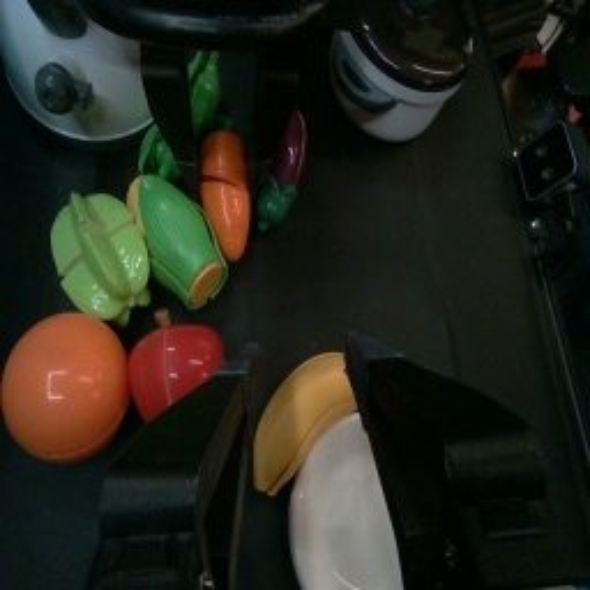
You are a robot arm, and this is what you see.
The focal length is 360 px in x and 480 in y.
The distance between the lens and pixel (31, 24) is 210 millimeters.
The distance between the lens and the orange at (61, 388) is 171 millimeters.
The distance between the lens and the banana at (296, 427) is 207 millimeters.
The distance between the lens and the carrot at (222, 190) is 234 millimeters.
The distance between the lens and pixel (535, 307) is 304 millimeters.
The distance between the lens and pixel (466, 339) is 282 millimeters.
